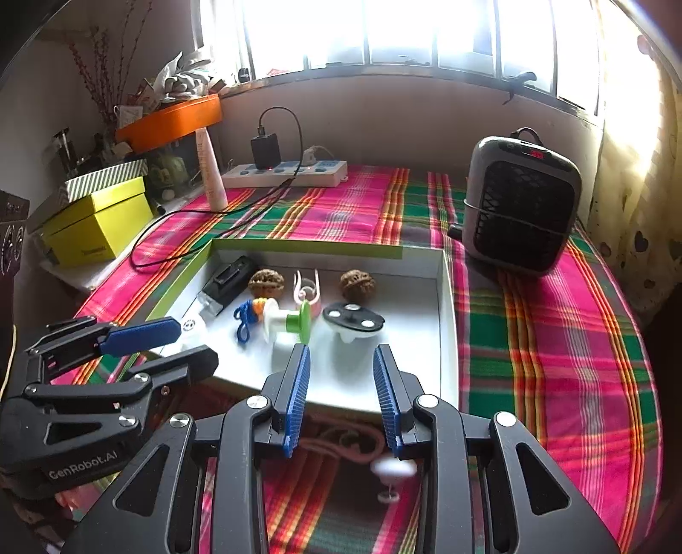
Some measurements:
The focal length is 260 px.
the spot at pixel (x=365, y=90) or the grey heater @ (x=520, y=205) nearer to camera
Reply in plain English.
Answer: The nearer to the camera, of the spot at pixel (x=365, y=90) and the grey heater @ (x=520, y=205), is the grey heater @ (x=520, y=205).
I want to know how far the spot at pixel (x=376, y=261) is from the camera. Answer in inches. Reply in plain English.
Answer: The estimated depth of the spot at pixel (x=376, y=261) from the camera is 9.3 in.
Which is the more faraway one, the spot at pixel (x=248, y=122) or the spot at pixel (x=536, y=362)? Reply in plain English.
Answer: Out of the spot at pixel (x=248, y=122) and the spot at pixel (x=536, y=362), the one further from the camera is the spot at pixel (x=248, y=122).
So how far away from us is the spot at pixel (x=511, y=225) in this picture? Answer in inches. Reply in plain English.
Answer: The spot at pixel (x=511, y=225) has a depth from the camera of 7.9 in.
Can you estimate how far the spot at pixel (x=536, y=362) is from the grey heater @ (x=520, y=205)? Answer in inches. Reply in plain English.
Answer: Straight-line distance, the grey heater @ (x=520, y=205) to the spot at pixel (x=536, y=362): 5.4 in.
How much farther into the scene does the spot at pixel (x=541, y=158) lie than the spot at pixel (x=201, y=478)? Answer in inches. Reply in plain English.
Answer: How much farther the spot at pixel (x=541, y=158) is than the spot at pixel (x=201, y=478) from the camera: 4.0 in.
